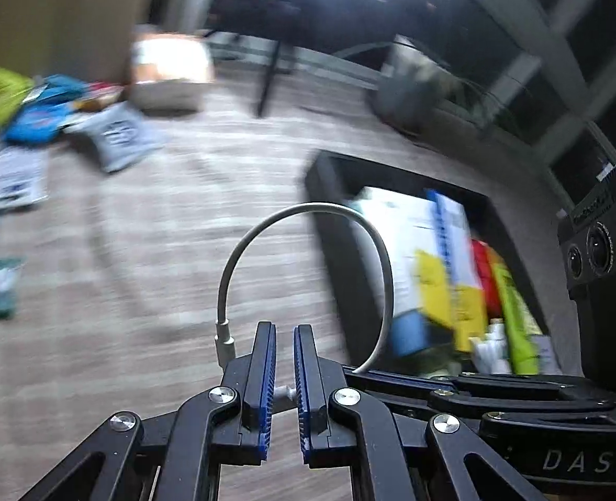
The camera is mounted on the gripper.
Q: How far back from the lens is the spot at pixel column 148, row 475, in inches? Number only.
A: 2.4
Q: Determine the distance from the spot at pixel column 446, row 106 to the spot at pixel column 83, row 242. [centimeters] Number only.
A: 93.8
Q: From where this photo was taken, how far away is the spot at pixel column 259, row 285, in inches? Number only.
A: 10.5
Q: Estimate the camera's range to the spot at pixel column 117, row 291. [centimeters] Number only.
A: 20.8
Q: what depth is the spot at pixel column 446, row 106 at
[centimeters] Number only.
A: 81.6
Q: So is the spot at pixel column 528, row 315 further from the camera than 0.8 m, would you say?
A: Nope
